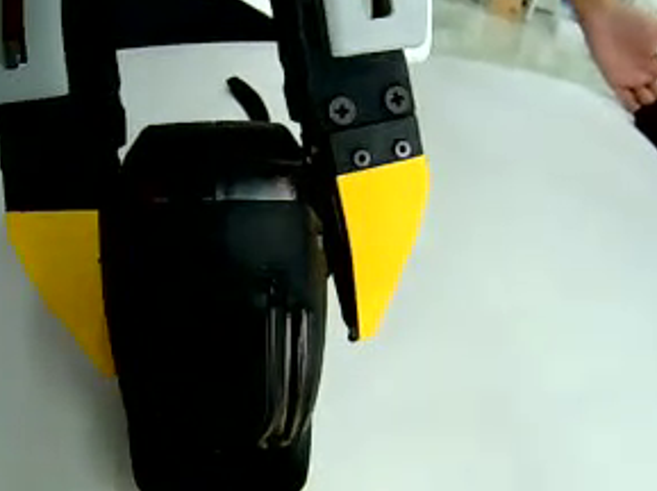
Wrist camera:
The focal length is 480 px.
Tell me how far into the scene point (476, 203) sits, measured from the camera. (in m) Roughly 0.259 m
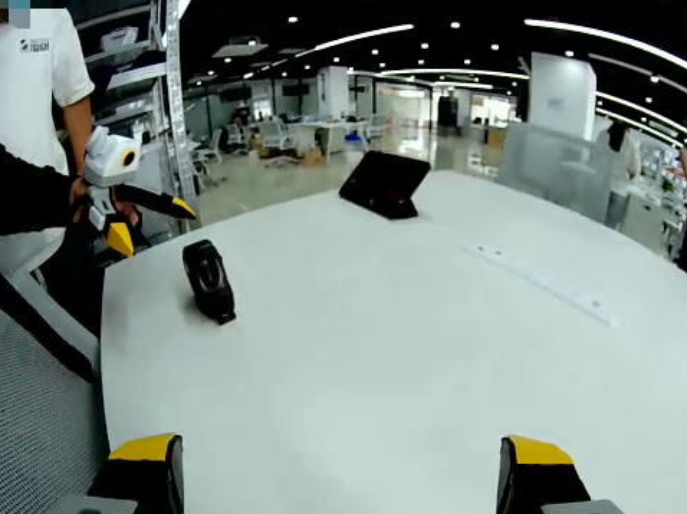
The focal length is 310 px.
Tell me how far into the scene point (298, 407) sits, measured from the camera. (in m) Roughly 0.235 m
